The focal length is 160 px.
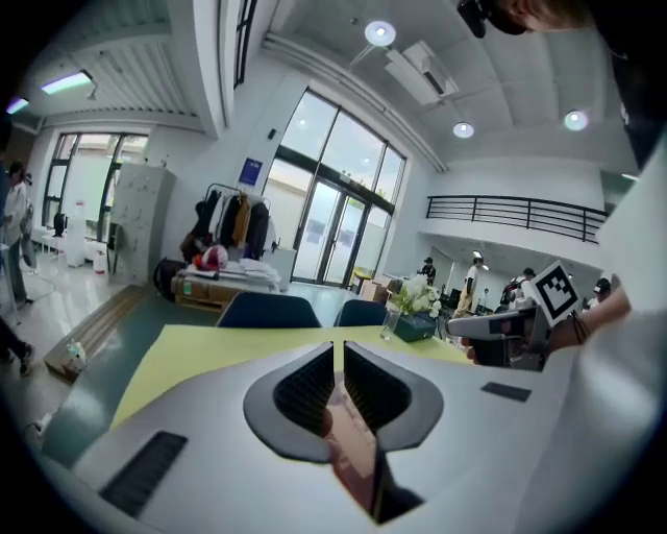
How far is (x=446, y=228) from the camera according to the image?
3972 mm

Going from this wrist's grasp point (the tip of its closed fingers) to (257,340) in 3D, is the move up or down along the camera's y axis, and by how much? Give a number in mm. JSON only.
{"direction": "down", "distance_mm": 179}

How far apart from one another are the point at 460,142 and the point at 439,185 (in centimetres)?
166.3

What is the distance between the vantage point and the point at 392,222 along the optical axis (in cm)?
436.1

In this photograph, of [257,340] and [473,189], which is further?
[473,189]

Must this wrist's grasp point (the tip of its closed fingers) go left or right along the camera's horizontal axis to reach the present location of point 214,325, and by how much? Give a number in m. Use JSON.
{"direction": "left", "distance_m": 1.248}

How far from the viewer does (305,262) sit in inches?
140.04

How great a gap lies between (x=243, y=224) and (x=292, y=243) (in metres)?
1.25

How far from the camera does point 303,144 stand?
9.263 ft

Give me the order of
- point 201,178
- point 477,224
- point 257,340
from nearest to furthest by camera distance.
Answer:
point 257,340
point 201,178
point 477,224

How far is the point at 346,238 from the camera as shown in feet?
12.90

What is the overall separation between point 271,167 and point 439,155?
5.37 m

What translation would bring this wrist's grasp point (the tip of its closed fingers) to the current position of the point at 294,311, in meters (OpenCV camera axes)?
(-0.168, 0.129, 0.473)

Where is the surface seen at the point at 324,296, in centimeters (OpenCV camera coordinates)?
(-23.3, 67.9, 321.5)

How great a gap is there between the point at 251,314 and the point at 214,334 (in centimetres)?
14.4

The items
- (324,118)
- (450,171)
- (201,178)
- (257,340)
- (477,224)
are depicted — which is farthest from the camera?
(450,171)

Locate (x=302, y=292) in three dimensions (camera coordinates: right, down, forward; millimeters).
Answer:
(-663, 571, 3082)

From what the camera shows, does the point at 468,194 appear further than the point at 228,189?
Yes

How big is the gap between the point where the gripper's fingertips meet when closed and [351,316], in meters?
0.67

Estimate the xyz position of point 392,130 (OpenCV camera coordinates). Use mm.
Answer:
(1526, -3605, 3367)

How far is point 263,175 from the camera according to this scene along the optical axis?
7.926ft

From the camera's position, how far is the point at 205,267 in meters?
1.49

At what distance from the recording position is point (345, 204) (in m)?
3.68

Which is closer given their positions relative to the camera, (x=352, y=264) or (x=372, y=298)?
(x=372, y=298)

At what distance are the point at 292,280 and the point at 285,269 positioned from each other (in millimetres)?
707

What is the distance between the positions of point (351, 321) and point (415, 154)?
5.46 metres

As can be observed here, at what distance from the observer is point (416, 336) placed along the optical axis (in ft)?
2.16
